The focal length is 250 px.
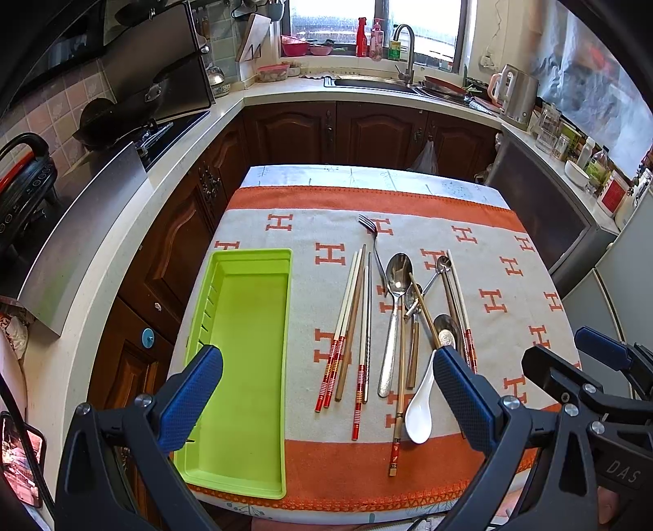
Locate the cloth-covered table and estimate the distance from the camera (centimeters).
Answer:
(502, 262), 39.3 centimeters

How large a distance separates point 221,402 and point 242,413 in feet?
0.10

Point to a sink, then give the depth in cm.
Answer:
(376, 83), 94.7 cm

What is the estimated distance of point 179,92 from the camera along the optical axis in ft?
1.96

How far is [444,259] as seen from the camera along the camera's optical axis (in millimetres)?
380

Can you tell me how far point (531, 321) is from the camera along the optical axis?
0.32 metres

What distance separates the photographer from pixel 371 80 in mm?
990

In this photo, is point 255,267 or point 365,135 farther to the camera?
point 365,135

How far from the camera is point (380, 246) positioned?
405mm

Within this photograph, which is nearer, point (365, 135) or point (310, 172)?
point (310, 172)

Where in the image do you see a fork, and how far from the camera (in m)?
(374, 241), 0.414 m

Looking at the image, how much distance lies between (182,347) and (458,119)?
3.811 ft

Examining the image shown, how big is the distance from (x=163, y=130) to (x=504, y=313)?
0.96 m

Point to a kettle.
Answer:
(518,95)

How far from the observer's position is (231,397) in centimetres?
26.0

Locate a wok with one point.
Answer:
(134, 110)

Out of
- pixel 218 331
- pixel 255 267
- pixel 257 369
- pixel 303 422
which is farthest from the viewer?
pixel 255 267

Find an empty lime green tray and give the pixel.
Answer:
(245,348)

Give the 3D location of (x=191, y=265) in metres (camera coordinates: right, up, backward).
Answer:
(-0.329, 0.029, -0.557)

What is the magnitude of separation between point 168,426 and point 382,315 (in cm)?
30.2

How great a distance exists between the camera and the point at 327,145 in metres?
0.92

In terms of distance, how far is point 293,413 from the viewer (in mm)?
255

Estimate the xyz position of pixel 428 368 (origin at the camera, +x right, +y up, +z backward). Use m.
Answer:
(0.129, -0.113, -0.277)
